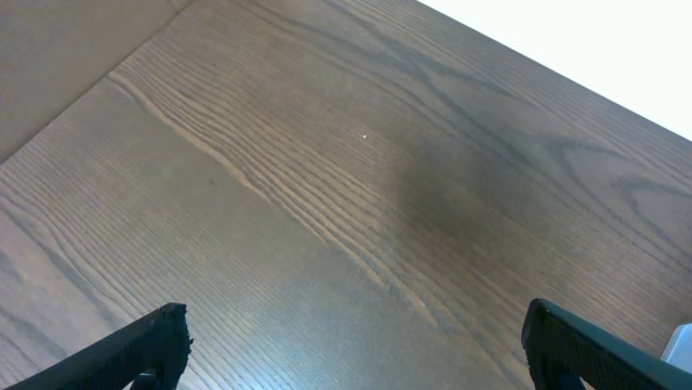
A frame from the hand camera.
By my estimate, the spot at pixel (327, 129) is 17 in from the camera.
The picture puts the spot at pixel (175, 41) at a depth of 19 in.
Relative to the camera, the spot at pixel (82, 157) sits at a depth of 17 in.
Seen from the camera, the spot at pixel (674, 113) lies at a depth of 16 in.
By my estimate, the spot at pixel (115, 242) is 15 in from the camera.
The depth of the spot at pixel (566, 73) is 18 in.
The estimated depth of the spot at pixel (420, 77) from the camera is 18 in.
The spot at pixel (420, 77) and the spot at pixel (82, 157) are 17 in apart.
